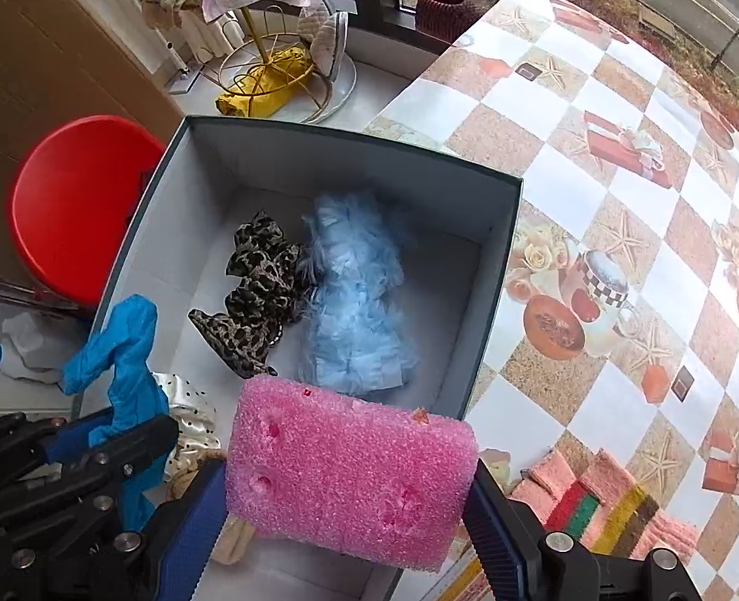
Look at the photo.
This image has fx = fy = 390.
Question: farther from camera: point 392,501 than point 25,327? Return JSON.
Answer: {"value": false}

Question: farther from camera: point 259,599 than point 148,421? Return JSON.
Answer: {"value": true}

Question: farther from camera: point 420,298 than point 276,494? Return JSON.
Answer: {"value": true}

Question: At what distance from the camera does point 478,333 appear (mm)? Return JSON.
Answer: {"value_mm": 181}

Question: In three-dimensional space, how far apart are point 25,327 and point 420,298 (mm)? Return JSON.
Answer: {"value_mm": 1028}

